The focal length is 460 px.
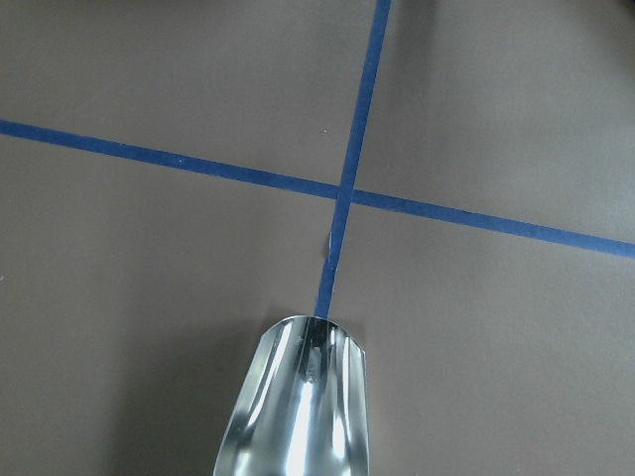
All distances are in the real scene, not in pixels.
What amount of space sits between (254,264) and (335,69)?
150 mm

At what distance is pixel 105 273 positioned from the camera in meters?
0.322

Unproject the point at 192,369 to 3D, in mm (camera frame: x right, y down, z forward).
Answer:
(-89, 94, 323)

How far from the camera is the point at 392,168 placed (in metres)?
0.328

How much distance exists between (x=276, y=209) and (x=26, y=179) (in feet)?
0.579

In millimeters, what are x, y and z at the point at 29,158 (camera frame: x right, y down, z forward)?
(-204, -55, 322)

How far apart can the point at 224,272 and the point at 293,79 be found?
14.5 cm

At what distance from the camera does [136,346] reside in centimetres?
32.2

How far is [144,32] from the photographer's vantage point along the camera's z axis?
1.065ft

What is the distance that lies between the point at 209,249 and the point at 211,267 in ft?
0.042

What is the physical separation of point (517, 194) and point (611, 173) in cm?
7.2

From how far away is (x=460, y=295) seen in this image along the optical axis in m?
0.329

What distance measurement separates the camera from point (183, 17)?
32.5cm

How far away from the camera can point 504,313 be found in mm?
329

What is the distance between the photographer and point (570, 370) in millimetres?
330

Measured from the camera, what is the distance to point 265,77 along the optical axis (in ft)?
1.071

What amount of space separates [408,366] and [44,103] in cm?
31.8

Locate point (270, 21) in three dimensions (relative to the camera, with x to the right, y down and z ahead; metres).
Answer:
(-0.034, -0.154, 0.327)
